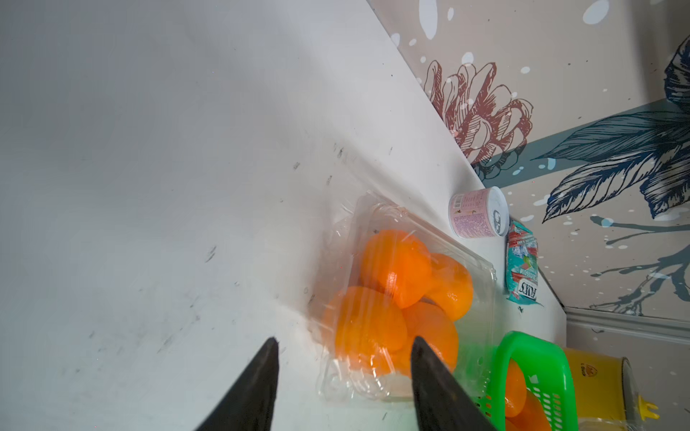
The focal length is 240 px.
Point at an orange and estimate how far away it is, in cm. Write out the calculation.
Position in the image: (396, 258)
Edges: (381, 291), (416, 237)
Size in the image = √((416 − 381)² + (291 − 237)²) = 64 px
True size ≈ 6.3 cm
Distance from the camera = focal length × true size / size in the image = 240 × 6.3 / 64 = 23.6 cm
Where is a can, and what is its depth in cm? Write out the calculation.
Position in the image: (478, 210)
Edges: (449, 214), (508, 210)
Size in the image = √((508 − 449)² + (214 − 210)²) = 59 px
True size ≈ 9.5 cm
Distance from the camera = focal length × true size / size in the image = 240 × 9.5 / 59 = 38.6 cm
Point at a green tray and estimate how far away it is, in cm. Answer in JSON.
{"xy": [537, 355], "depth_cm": 34.0}
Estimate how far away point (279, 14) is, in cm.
25.5
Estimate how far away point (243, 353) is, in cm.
19.3
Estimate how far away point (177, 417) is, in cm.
16.4
